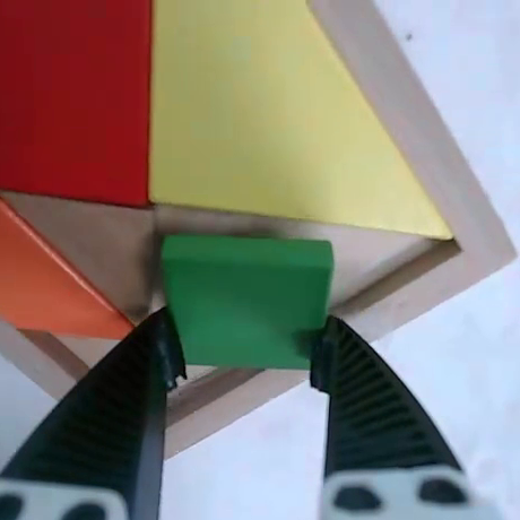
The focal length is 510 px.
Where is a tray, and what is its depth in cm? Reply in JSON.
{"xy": [440, 170], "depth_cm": 11.6}
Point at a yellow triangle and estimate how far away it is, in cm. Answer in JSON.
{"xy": [262, 113], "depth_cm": 11.2}
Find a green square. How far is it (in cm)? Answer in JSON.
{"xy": [245, 299], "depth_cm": 12.0}
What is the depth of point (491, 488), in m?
0.166
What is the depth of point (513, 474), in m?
0.163
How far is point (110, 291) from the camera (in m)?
0.134
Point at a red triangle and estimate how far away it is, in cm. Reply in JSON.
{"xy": [37, 102], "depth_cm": 11.0}
